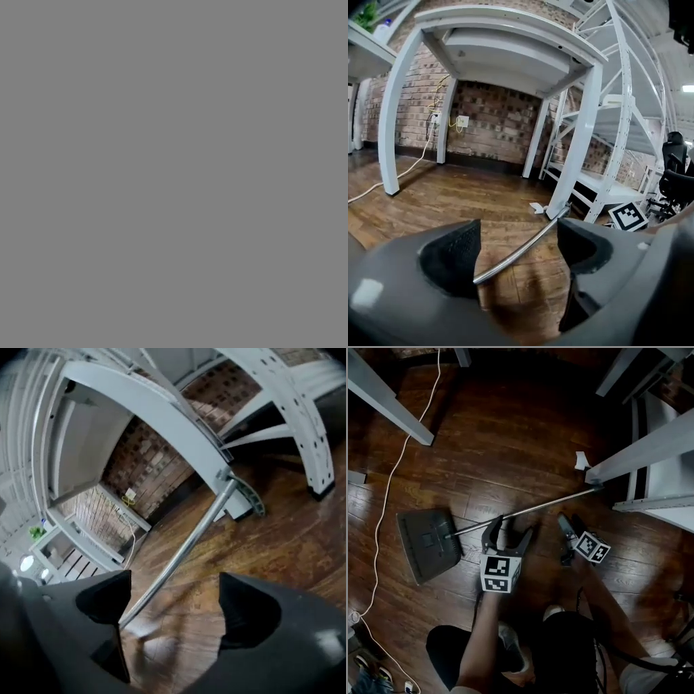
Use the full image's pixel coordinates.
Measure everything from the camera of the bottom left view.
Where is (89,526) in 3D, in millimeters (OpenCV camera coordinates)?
(-1296, 76, 1333)

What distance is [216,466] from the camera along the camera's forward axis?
0.160 m

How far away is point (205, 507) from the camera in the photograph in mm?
391

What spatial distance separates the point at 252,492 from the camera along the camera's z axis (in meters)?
0.145

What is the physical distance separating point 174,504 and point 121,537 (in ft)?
2.958

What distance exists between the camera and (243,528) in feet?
0.597

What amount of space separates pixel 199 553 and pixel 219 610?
0.137m

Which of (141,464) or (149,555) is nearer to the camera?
(149,555)

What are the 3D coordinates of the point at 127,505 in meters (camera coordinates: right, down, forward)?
(-0.437, -0.146, 0.927)

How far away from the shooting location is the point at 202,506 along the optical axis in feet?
1.393

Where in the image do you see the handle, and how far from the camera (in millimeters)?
(187, 540), 149 millimeters

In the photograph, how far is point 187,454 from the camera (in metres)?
0.163

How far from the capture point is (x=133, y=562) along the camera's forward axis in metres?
0.668

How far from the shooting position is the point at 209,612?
120mm

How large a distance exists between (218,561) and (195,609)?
9.7 cm

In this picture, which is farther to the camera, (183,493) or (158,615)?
(183,493)

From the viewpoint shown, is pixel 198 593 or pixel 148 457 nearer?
pixel 198 593

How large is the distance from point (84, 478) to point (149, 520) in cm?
67.8
